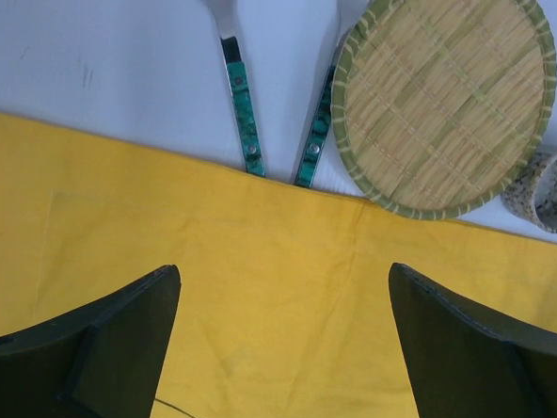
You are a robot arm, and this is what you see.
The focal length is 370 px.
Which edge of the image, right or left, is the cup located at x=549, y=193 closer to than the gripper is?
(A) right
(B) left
(A)
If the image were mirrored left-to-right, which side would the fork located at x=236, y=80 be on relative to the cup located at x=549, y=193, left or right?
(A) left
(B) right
(B)
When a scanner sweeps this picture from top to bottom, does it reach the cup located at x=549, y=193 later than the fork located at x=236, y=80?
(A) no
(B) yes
(B)
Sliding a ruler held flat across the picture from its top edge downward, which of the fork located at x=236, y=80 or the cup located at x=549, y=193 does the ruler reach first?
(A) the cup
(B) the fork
(B)
